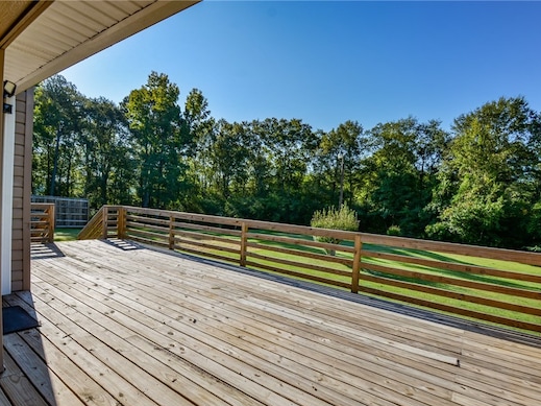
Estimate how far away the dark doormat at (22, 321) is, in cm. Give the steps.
Opposite edges: (2, 324), (38, 324)
Real size ≈ 30.1 cm
Size in the image = 38 − 2 = 36 px
Focal length ≈ 280 px
Distance = focal length × real size ÷ size in the image = 280 × 30.1 ÷ 36 = 234.1 cm
